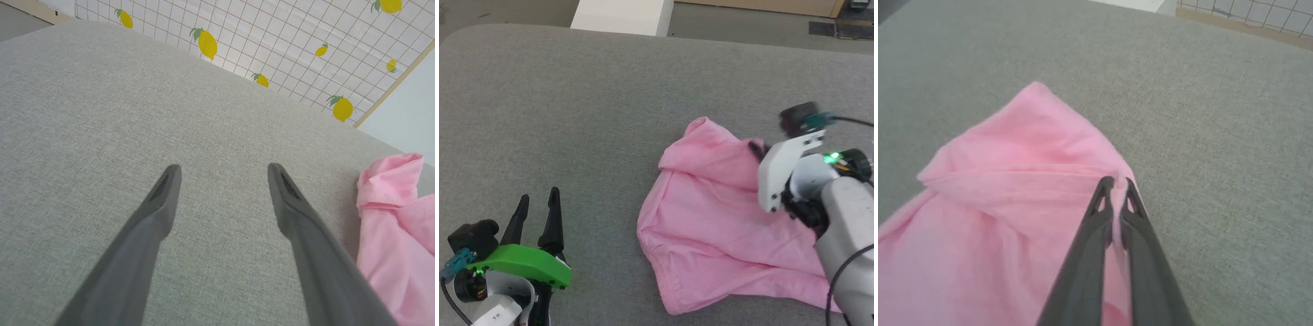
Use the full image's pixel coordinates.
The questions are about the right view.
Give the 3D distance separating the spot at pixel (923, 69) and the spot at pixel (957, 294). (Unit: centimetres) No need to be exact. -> 26 centimetres
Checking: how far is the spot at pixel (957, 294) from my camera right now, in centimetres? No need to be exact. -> 12 centimetres
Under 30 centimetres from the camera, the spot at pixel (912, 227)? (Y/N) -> Y
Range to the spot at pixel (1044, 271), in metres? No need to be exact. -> 0.13 metres
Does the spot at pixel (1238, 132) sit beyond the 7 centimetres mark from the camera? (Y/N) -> Y
